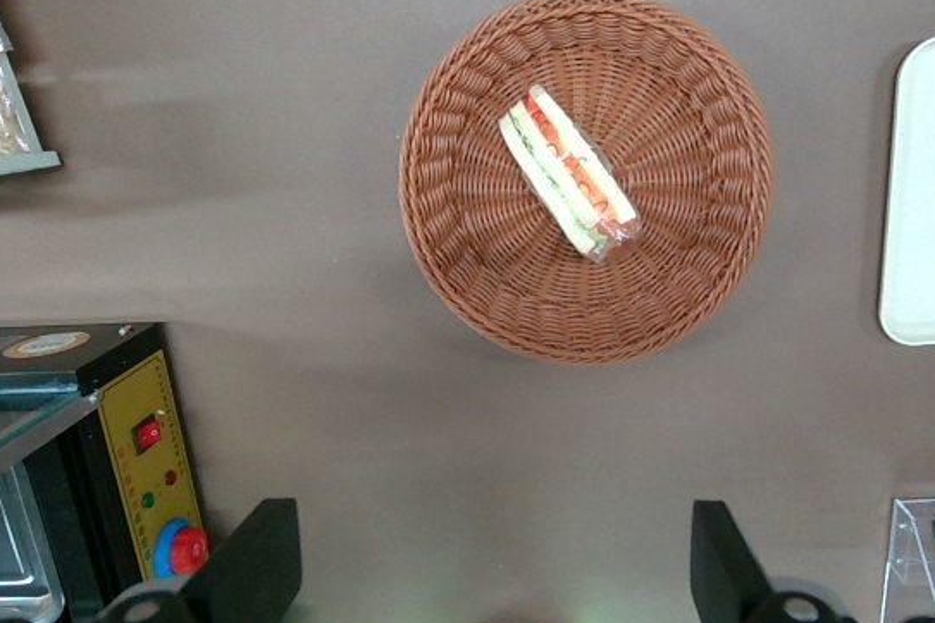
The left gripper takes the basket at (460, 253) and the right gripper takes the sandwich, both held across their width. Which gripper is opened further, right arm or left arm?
left arm
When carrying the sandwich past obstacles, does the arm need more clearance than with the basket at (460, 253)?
no
